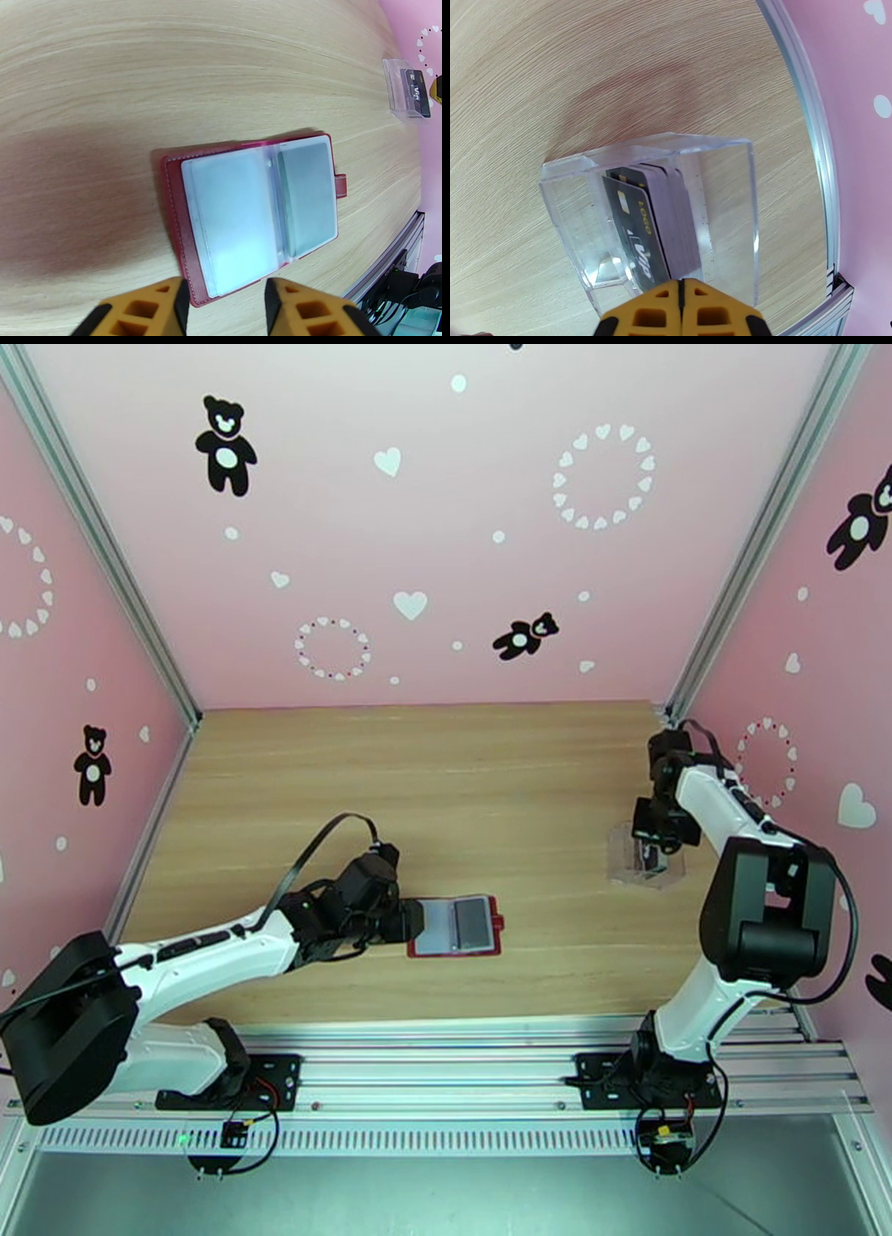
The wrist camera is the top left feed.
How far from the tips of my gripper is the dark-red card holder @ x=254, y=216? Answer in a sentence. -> Distance from the claw tips to the dark-red card holder @ x=254, y=216 is estimated at 7.1 cm.
